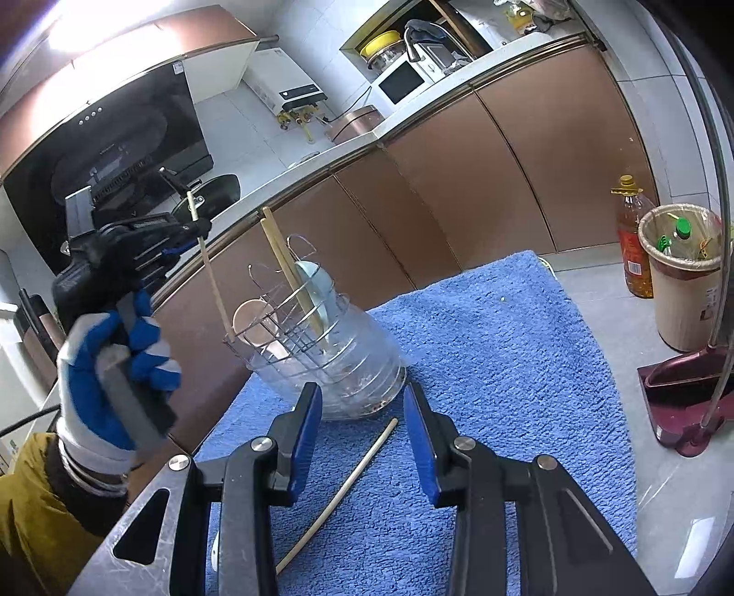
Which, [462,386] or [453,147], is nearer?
[462,386]

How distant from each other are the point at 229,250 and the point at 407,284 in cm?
60.1

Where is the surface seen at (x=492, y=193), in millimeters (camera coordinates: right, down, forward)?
(452, -437, 836)

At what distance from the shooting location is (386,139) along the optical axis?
0.916 metres

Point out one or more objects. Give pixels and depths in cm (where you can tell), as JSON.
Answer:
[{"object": "lined bin", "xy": [683, 280]}, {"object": "light blue spoon", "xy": [316, 284], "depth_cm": 20.9}, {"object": "blue towel", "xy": [481, 349], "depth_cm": 22.8}, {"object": "pink spoon", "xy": [250, 321]}, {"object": "red dustpan", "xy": [688, 399]}, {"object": "wire utensil holder", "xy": [321, 339]}]

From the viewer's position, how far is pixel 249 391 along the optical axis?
507mm

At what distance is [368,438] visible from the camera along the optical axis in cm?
23.0

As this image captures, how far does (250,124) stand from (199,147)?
1.325ft

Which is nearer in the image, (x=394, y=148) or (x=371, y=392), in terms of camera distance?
(x=371, y=392)

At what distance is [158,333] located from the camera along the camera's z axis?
0.160 meters

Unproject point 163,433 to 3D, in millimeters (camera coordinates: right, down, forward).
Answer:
(-124, 71, 132)

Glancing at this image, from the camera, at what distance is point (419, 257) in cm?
102.3

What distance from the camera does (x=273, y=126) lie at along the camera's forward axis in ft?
4.128

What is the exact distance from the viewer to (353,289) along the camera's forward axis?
844 mm

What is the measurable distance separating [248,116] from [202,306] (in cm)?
127.3

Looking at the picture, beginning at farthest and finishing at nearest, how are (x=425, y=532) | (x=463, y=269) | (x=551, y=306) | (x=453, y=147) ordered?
1. (x=463, y=269)
2. (x=453, y=147)
3. (x=551, y=306)
4. (x=425, y=532)

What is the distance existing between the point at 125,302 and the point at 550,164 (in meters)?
0.994

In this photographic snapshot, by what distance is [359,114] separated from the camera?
1.178m
